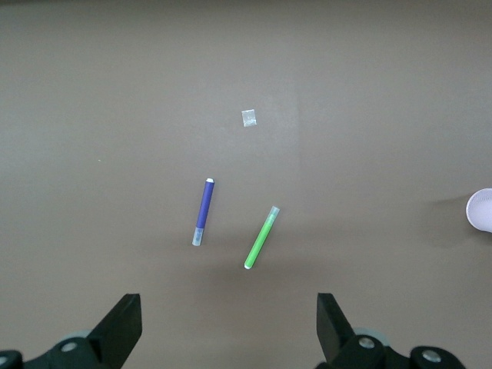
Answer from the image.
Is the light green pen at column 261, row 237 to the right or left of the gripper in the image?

right

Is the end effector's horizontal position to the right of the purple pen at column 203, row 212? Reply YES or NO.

YES

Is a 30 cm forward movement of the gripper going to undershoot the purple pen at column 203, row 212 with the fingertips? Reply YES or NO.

YES

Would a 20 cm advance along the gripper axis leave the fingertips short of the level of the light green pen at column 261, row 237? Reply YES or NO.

YES

